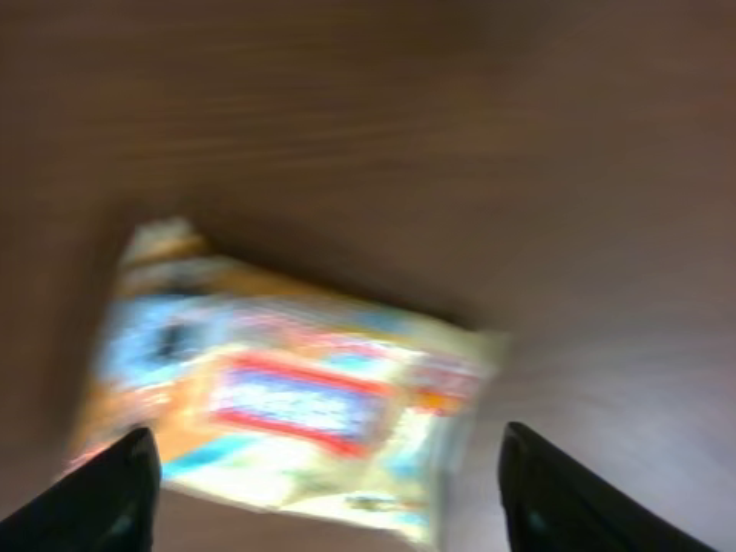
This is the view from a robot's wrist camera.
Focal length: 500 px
the spot at column 180, row 109 observed depth (inches): 10
depth at the spot at column 259, row 138 (inches): 11
more remote of the spot at column 703, row 508 and the spot at column 328, row 488: spot at column 703, row 508
depth of the spot at column 430, row 252 (inches): 12
the spot at column 367, row 292 range from camera (inches): 11
the spot at column 328, row 488 → the spot at column 367, row 292 length (inches): 4
the spot at column 313, row 243 depth (inches): 11
